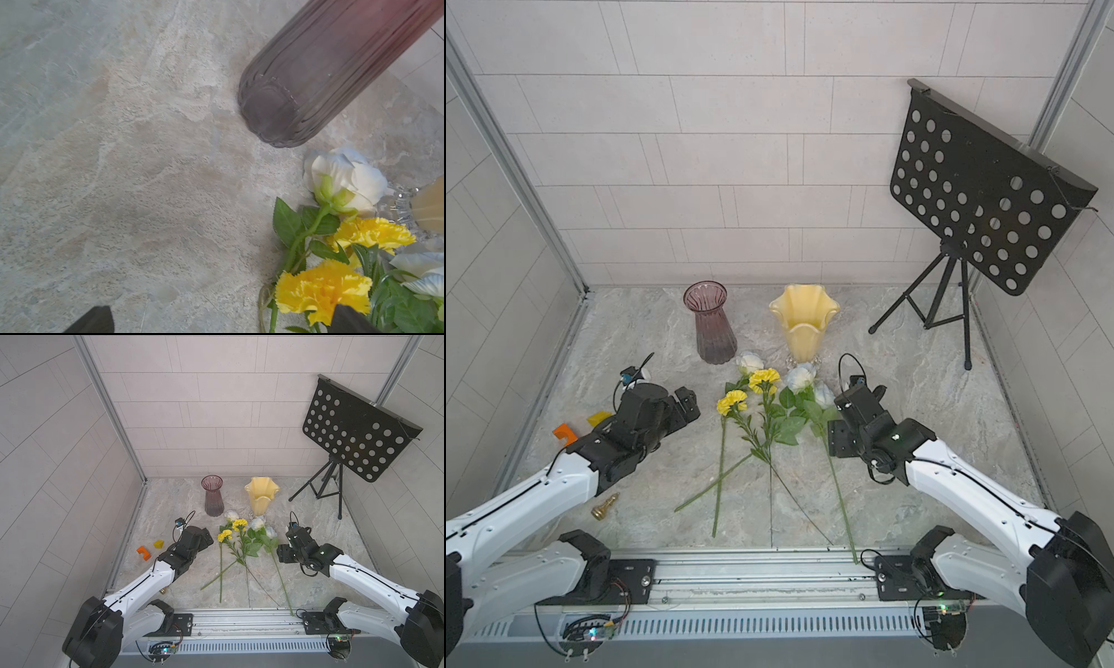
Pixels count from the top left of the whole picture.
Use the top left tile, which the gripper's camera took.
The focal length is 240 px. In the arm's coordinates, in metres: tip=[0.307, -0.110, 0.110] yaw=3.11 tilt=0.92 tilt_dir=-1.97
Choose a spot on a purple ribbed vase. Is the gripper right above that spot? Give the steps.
Purple ribbed vase: pixel (352, 52)
Going straight down, the gripper lands at: (167, 295)
Gap right in the image ≈ 0.101 m
Gap up in the image ≈ 0.160 m
Image right, in the arm's axes = (cos(yaw), sin(yaw)) = (cos(3.11), sin(3.11)) = (-1.000, 0.032)
Image up, in the arm's axes = (-sin(yaw), cos(yaw)) = (-0.032, -1.000)
Move = gap right × image right + gap up × image up = 0.101 × (-1.000, 0.032) + 0.160 × (-0.032, -1.000) = (-0.106, -0.157) m
Goal = tip + move = (0.307, -0.110) + (-0.106, -0.157) = (0.201, -0.267) m
Distance to move = √((-0.106)² + (-0.157)²) = 0.189 m
Lined up (within 0.02 m)? 0.189 ≥ 0.02, so no
